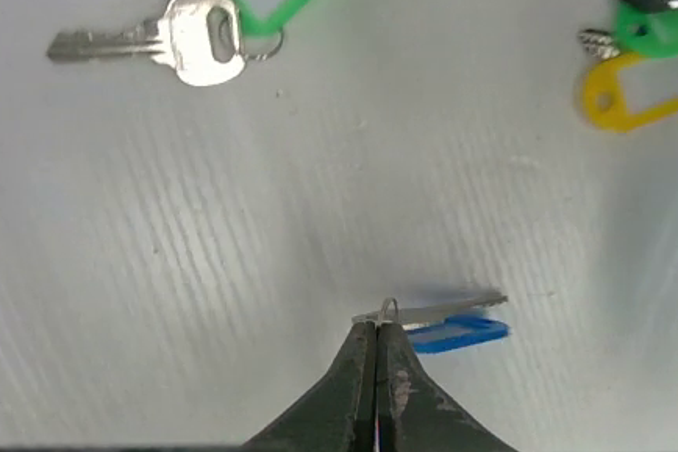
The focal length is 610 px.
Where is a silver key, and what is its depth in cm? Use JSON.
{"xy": [180, 39], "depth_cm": 16.9}
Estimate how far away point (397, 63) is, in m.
0.179
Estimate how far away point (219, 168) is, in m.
0.178
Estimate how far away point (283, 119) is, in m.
0.178
